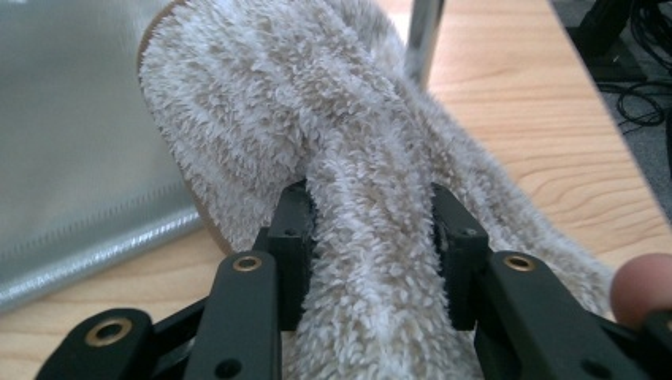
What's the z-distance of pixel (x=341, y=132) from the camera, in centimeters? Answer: 9.1 centimeters
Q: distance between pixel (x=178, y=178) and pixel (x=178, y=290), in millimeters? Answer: 53 millimeters
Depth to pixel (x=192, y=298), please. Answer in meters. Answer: 0.123 meters
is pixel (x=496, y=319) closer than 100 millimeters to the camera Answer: yes
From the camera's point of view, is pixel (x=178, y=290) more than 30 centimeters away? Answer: no
